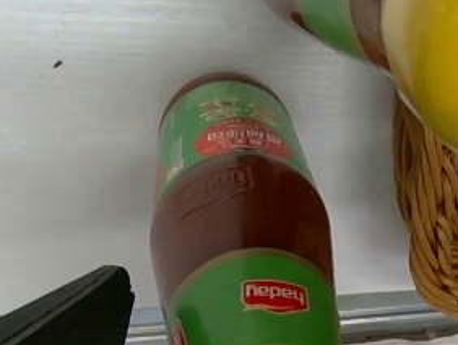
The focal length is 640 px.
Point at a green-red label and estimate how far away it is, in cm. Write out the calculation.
Pixel: (252, 305)
Edge pixels: (169, 335), (337, 310)
Apparent span = √((337 - 169)² + (335 - 310)²) = 170 px
True span ≈ 3.8 cm
Depth = focal length × true span / apparent span = 640 × 3.8 / 170 = 14.3 cm
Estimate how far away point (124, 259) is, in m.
0.285
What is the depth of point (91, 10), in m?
0.232
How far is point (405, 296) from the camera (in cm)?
32.6
